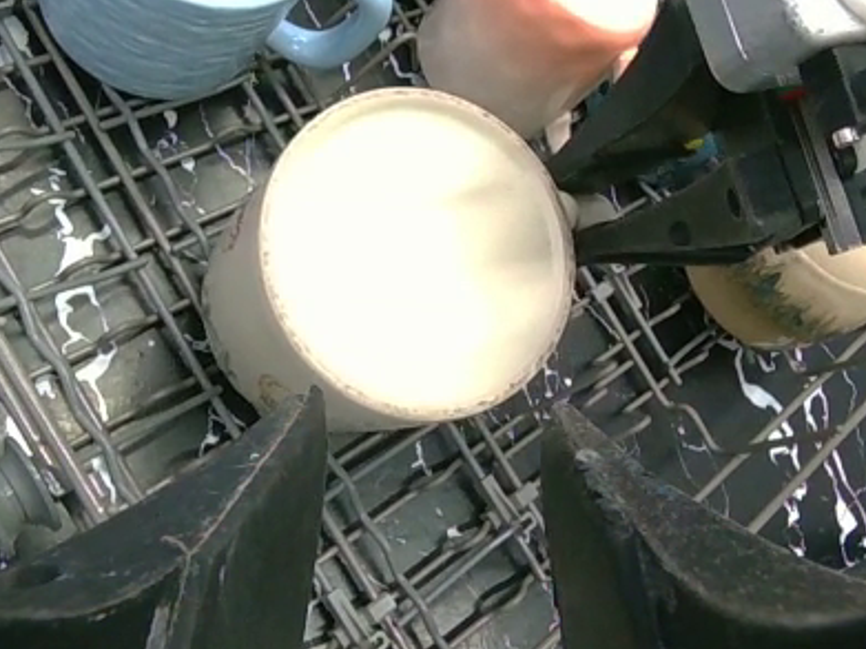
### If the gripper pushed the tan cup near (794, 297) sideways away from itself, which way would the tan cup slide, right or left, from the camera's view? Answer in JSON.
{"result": "right"}

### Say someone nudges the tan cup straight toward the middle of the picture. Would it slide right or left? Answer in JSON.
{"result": "left"}

